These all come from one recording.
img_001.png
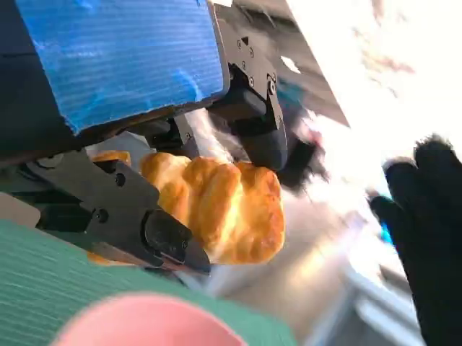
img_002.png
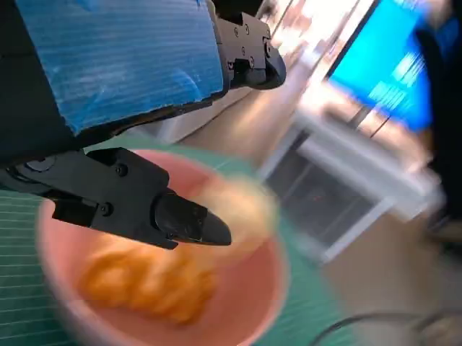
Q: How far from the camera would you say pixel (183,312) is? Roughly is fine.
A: 24 cm
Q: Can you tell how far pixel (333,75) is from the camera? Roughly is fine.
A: 107 cm
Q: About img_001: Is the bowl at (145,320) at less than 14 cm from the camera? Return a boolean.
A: false
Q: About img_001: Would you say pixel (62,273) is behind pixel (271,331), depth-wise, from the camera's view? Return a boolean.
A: false
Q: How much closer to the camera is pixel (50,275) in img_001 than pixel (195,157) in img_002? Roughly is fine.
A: 16 cm
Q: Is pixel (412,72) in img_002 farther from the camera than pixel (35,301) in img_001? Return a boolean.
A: true
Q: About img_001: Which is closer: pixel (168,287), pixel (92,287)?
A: pixel (92,287)
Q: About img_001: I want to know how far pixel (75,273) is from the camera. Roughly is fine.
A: 39 cm
